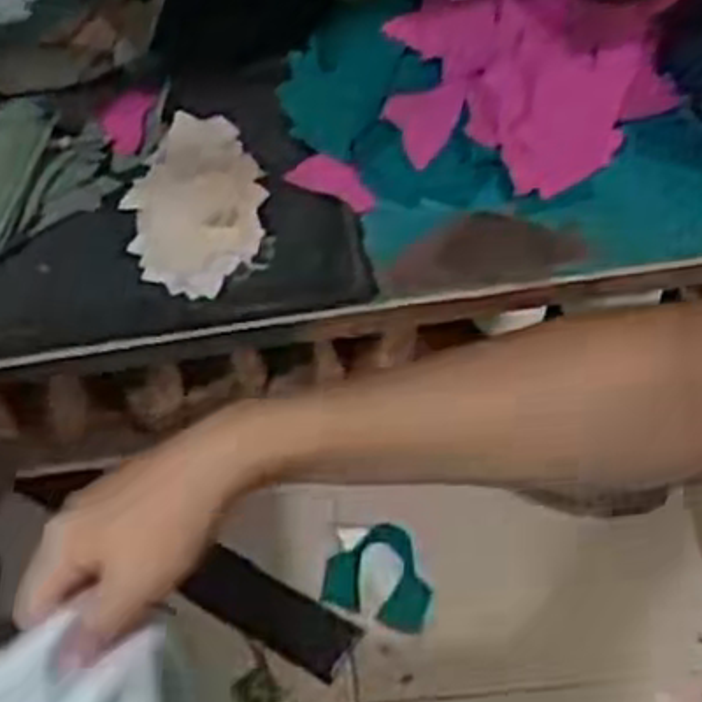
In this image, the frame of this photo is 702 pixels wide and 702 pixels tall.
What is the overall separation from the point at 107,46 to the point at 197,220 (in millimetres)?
236

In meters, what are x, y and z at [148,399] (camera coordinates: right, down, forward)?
(-0.178, 0.042, 1.099)

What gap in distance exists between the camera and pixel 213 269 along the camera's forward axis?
883 mm

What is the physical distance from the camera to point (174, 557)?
509mm

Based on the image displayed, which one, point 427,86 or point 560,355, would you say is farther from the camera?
point 427,86

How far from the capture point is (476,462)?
1.620 ft

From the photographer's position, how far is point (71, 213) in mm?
925

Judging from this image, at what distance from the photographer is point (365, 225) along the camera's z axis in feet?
3.064

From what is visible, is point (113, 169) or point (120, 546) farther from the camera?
point (113, 169)

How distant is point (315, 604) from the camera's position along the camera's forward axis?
4.610 ft

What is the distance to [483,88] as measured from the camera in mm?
970

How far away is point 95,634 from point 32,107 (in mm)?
563

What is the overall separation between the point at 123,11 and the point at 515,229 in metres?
0.388

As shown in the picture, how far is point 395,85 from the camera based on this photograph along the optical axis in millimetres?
976

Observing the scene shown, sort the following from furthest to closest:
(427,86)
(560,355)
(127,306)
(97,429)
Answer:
(97,429)
(427,86)
(127,306)
(560,355)

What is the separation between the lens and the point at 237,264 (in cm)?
88.4

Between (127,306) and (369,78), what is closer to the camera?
(127,306)

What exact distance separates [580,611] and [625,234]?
616mm

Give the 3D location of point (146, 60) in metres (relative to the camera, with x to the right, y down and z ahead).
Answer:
(-0.175, -0.249, 1.051)

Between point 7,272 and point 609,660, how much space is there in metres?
0.825

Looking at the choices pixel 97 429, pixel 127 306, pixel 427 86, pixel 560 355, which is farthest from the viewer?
pixel 97 429

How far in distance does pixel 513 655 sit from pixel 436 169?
2.152 ft

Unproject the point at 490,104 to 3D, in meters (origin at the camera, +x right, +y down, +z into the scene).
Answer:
(0.109, -0.192, 0.967)
